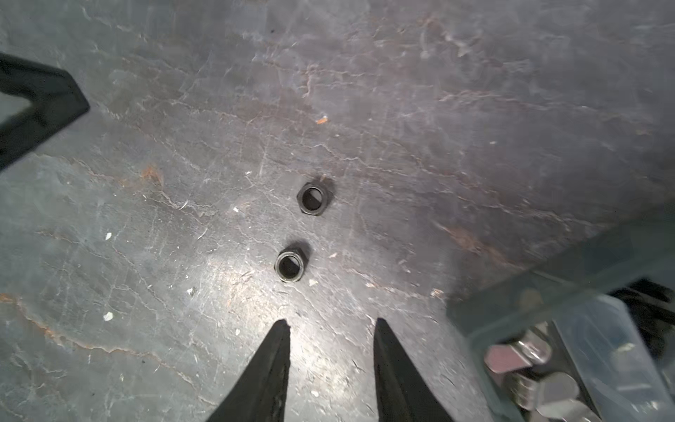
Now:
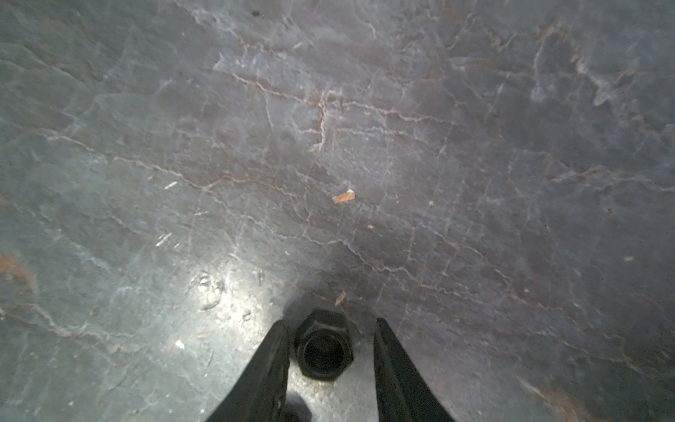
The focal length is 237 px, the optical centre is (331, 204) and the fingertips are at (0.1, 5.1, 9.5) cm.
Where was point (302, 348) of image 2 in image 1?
[300, 196]
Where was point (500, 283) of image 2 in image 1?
[415, 163]
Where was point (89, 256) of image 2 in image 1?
[189, 163]
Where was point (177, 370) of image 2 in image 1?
[234, 224]
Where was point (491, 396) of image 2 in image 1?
[417, 233]
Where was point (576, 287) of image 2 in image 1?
[462, 162]
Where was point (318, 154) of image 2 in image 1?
[306, 98]
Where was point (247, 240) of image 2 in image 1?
[271, 148]
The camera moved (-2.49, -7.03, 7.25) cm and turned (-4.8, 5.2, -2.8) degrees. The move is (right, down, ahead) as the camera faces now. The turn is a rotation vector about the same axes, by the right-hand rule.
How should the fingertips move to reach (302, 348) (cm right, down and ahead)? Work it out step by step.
Same point in image 1: (300, 196)
Lens distortion: small
Without the rotation = (300, 196) rotated by (4.8, -5.2, 2.8) degrees = (278, 174)
Shift in y = 174 − 348 = -174 px
Pixels from centre = 174 − 204 = -30 px
Depth = (focal length × move down − pixels from centre × move ahead) ÷ shift = (237 × (-7.03) − (-30) × 7.25) ÷ (-174) = (-1666.11 − (-217.5)) ÷ (-174) = -1448.61 ÷ (-174) = 8.3 cm
Right of the camera ≈ -1.0 cm
Down from the camera ≈ 4.7 cm
From the fingertips = (right, down, depth) − fingertips = (-1.0, 4.7, 8.3) − (0.1, 5.1, 9.5) = (-1.1, -0.4, -1.2) cm
Would closing now pinch that exact spot? yes
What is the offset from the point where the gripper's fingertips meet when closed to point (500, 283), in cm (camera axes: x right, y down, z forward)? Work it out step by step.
Same point in image 1: (415, 163)
Lens distortion: small
Without the rotation = (415, 163) rotated by (4.8, -5.2, 2.8) degrees = (395, 147)
Shift in y = 147 − 283 = -136 px
Pixels from centre = 147 − 204 = -57 px
Depth = (focal length × move down − pixels from centre × move ahead) ÷ shift = (237 × (-7.03) − (-57) × 7.25) ÷ (-136) = (-1666.11 − (-413.25)) ÷ (-136) = -1252.86 ÷ (-136) = 9.2 cm
Right of the camera ≈ 6.6 cm
Down from the camera ≈ 2.9 cm
From the fingertips = (right, down, depth) − fingertips = (6.6, 2.9, 9.2) − (0.1, 5.1, 9.5) = (6.5, -2.2, -0.3) cm
Would closing now pinch that exact spot? no
